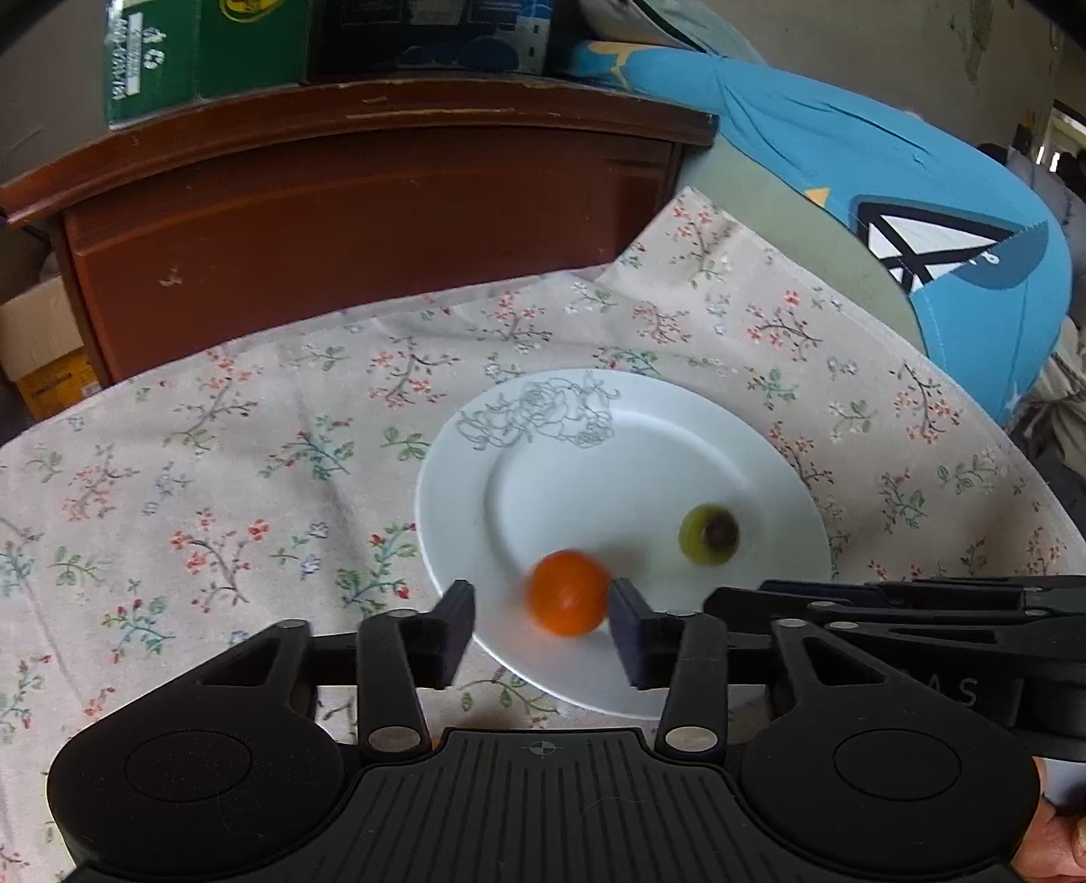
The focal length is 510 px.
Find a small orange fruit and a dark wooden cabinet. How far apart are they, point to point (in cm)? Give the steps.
Small orange fruit: pixel (568, 593), depth ≈ 18.3 cm
Dark wooden cabinet: pixel (353, 217), depth ≈ 26.7 cm
Offset in the image plane ≈ 23.5 cm
Depth offset = 26.7 - 18.3 = 8.4 cm
Total distance = √(offset in the image plane² + depth offset²) = √(23.5² + 8.4²) = 25.0 cm
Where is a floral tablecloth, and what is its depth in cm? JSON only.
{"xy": [203, 490], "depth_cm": 21.5}
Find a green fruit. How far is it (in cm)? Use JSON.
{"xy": [708, 534], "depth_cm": 20.9}
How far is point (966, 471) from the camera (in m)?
0.241
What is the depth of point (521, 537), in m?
0.223
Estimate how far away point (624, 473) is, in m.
0.261
